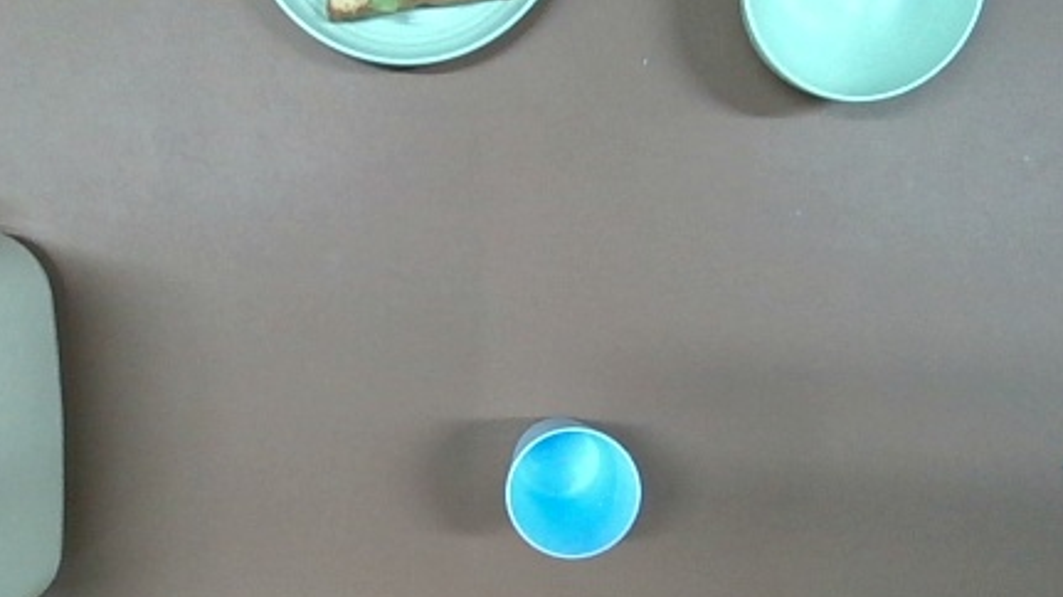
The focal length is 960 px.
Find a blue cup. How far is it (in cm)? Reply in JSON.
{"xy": [575, 489], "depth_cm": 60.8}
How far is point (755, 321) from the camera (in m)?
0.612
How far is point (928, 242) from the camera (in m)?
0.602
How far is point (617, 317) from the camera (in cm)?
61.4
